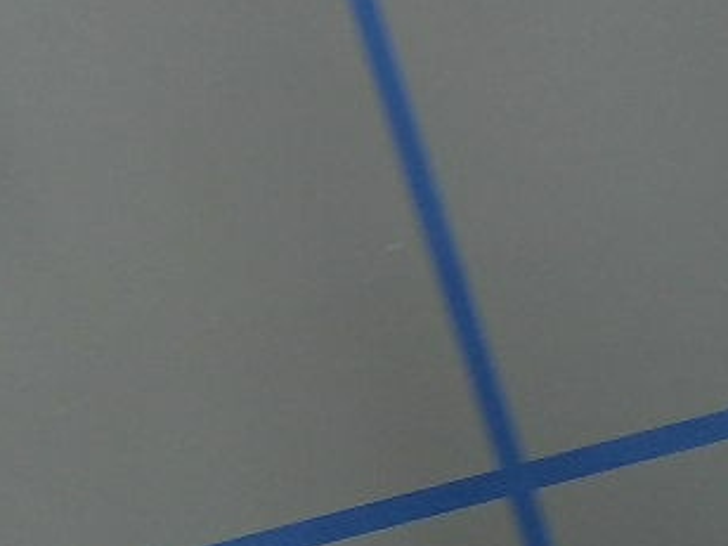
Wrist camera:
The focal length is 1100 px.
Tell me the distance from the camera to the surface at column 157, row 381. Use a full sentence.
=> The camera sees the surface at column 157, row 381 at a depth of 0.421 m.
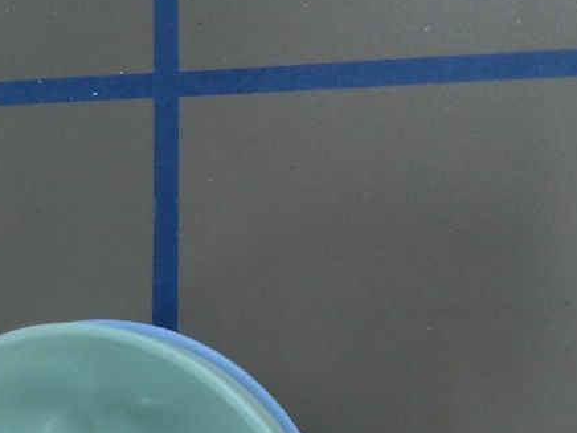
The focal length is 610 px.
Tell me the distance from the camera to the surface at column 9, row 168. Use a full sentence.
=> The camera sees the surface at column 9, row 168 at a depth of 0.239 m.
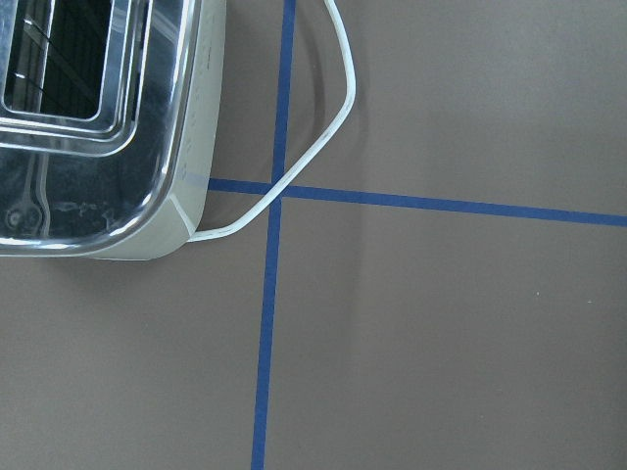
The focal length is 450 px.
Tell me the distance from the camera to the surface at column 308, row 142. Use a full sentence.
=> The camera sees the surface at column 308, row 142 at a depth of 0.387 m.
